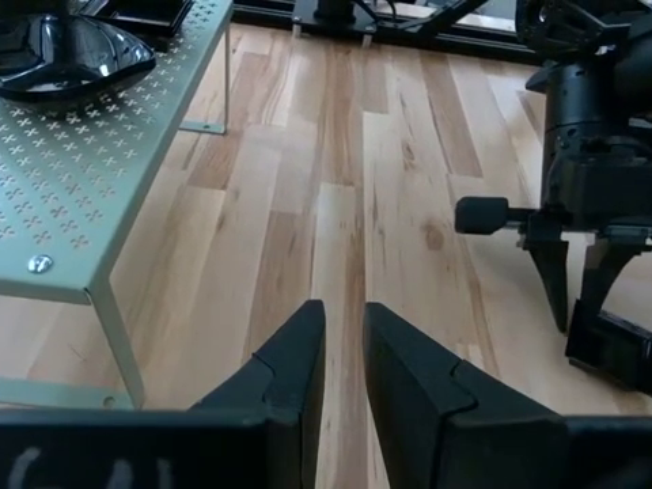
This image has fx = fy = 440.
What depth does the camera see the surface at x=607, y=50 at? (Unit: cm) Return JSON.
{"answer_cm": 31.3}

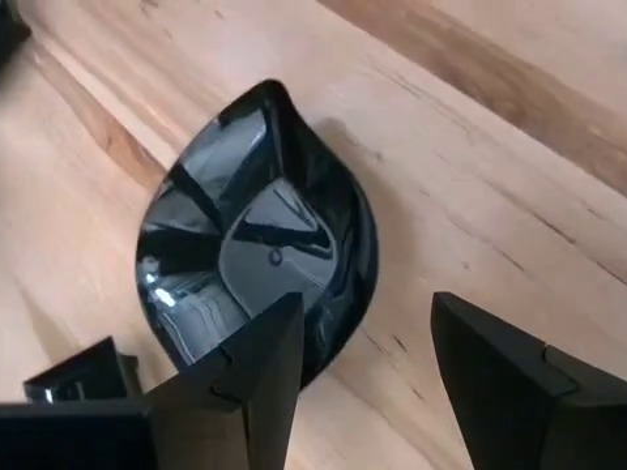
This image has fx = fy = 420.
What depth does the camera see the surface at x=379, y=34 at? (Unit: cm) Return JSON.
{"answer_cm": 14.0}

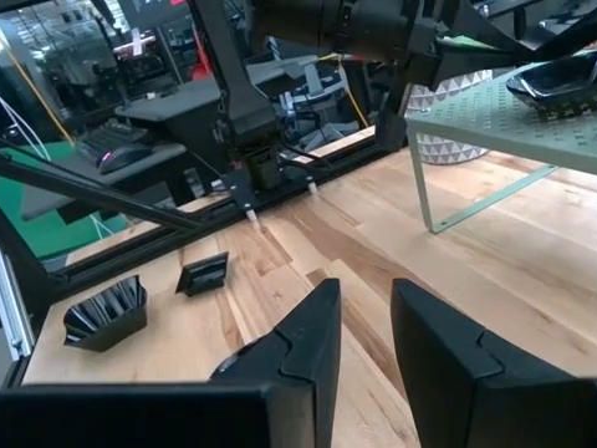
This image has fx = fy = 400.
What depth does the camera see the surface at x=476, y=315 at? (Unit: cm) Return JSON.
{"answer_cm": 32.2}

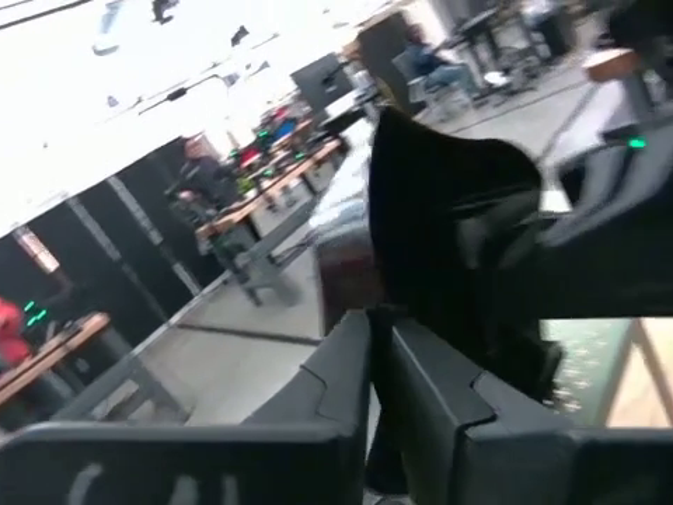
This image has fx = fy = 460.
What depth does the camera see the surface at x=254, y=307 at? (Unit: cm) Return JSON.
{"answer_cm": 384.6}

